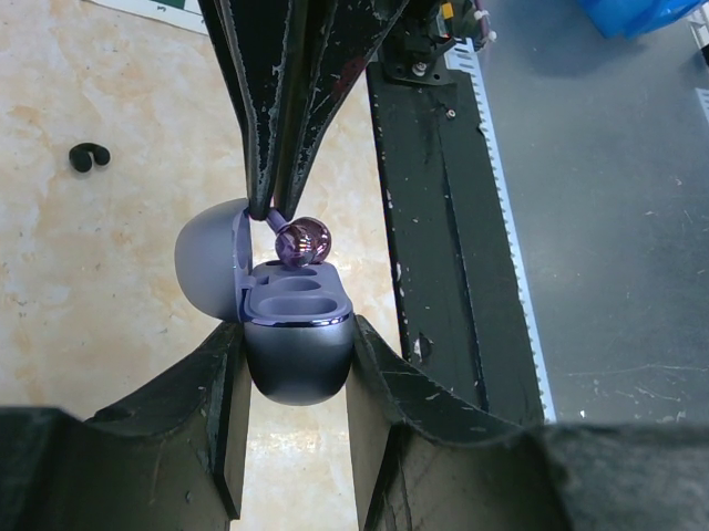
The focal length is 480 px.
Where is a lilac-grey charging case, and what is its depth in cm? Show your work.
Location: (290, 303)
Edges: (205, 212), (341, 386)
Span in pixels = sqrt((341 - 205)^2 + (386 - 212)^2) = 221 px
True span ≈ 5.5 cm
Distance from the camera = focal length * true span / span in pixels = 480 * 5.5 / 221 = 11.9 cm
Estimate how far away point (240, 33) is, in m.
0.105
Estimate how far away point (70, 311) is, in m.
0.306
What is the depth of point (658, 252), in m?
0.488
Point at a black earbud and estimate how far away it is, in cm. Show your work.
Location: (88, 148)
Edges: (70, 162), (106, 149)
Span in pixels = sqrt((106 - 70)^2 + (162 - 149)^2) = 38 px
True span ≈ 2.6 cm
Distance from the camera = focal length * true span / span in pixels = 480 * 2.6 / 38 = 32.8 cm
